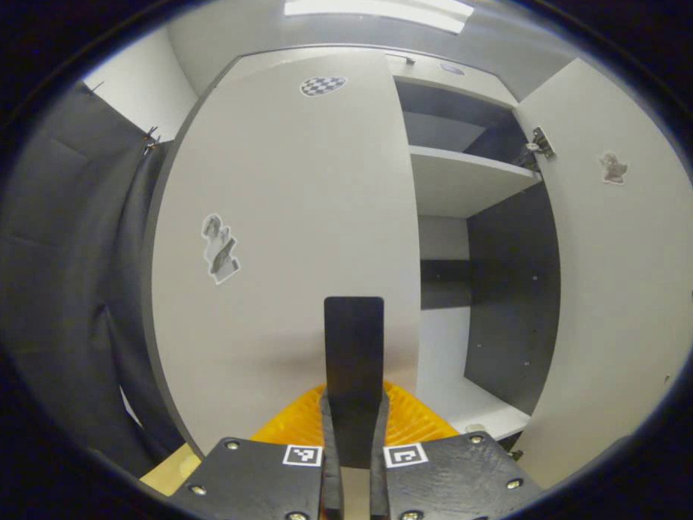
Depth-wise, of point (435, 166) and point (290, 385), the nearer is point (290, 385).
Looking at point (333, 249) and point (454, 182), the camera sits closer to point (333, 249).
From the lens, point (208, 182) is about 20.9 centimetres away.
